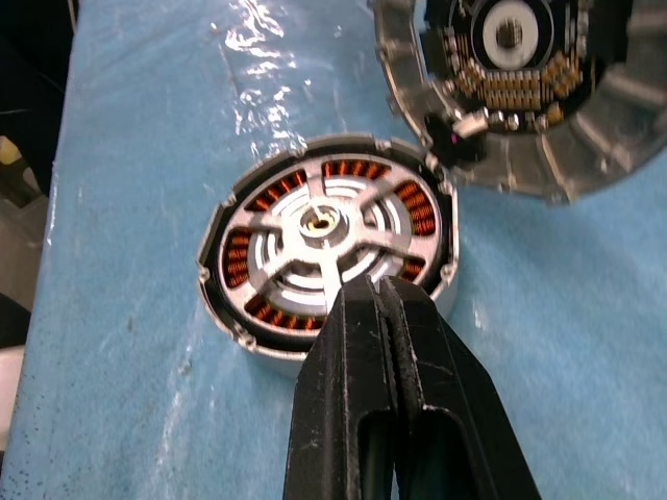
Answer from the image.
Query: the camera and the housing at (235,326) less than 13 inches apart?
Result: Yes.
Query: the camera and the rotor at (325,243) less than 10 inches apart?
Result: Yes.
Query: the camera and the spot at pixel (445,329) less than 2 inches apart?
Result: No.
